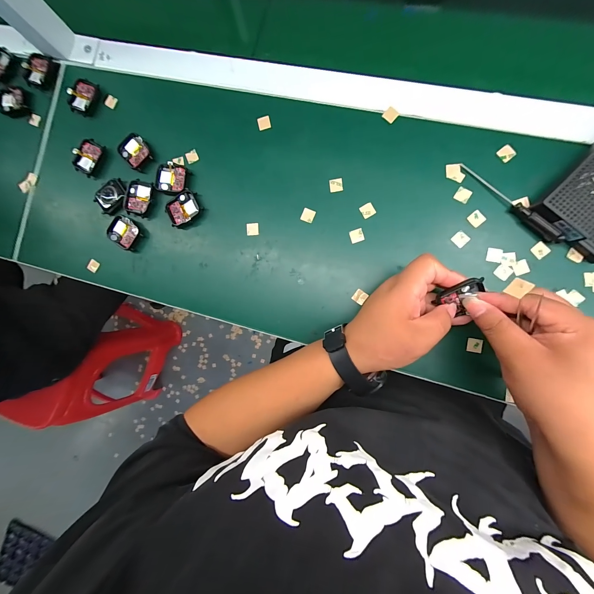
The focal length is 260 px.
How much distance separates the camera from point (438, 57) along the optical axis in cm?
36.9

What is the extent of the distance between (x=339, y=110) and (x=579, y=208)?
0.284 meters

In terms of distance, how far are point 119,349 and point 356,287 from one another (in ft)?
2.719

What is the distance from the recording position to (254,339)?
3.511 feet

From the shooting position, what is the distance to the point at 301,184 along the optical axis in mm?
329

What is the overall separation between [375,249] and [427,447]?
0.694 ft

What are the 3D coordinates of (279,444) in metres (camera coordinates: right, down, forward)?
(-0.015, 0.124, 0.218)

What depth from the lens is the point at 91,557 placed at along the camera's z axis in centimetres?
15.3

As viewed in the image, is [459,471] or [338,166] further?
[338,166]

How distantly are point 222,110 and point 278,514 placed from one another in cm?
43.4

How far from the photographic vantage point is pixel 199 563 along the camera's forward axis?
0.137 meters

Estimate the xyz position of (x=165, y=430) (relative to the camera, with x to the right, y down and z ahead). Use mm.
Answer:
(-151, 154, 298)

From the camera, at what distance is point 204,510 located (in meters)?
0.165

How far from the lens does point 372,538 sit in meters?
0.153

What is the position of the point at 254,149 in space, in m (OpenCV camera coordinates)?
(-0.055, -0.193, 0.340)

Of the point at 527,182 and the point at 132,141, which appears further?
the point at 132,141

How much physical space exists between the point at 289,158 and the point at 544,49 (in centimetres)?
34.7

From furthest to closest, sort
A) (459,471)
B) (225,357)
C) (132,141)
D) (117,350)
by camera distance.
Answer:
1. (225,357)
2. (117,350)
3. (132,141)
4. (459,471)

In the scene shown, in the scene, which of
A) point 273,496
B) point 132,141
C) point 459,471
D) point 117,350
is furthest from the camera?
point 117,350

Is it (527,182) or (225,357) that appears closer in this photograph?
(527,182)

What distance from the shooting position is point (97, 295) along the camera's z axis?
0.608 m

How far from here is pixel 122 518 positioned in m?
0.171

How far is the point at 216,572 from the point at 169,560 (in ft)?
0.091
